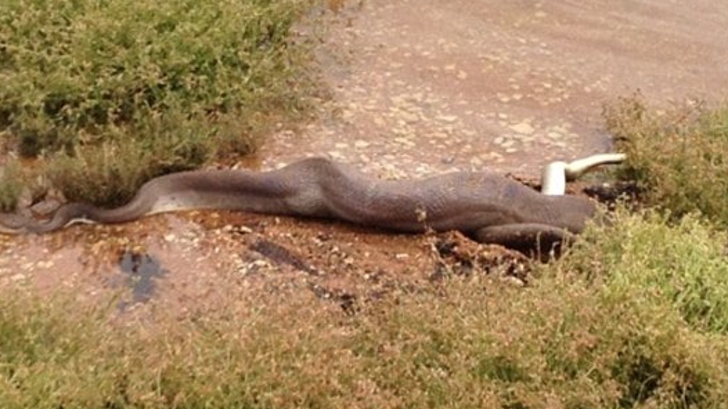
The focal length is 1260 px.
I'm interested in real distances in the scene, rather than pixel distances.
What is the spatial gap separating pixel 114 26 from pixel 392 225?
1.92m

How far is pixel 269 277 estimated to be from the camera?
5958mm

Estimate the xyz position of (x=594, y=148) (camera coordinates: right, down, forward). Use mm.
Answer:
(1308, -318, 7227)

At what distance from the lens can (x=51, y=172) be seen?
249 inches

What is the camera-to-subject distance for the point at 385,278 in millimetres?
6030

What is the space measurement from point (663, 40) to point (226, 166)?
3.31 m

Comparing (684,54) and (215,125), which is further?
(684,54)

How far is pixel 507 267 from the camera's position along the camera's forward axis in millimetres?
6040

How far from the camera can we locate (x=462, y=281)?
5.46 m

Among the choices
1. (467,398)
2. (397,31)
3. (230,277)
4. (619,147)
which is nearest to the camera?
(467,398)

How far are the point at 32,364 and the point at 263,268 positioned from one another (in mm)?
1487

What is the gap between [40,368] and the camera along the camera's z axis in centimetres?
462

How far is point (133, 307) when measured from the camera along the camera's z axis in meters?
5.69

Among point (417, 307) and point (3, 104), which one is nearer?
point (417, 307)

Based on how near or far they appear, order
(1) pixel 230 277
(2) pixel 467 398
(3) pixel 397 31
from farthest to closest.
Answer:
(3) pixel 397 31 → (1) pixel 230 277 → (2) pixel 467 398

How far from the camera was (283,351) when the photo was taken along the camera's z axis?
15.7 feet

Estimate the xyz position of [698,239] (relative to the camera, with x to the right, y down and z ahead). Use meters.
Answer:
(1.43, 0.15, 5.47)

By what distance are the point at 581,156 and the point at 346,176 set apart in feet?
4.97

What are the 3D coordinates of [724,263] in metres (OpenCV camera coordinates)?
(1.52, 0.25, 5.36)

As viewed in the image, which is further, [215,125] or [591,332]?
[215,125]

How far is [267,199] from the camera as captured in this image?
254 inches

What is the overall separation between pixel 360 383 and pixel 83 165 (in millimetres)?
2282

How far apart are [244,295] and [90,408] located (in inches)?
48.9
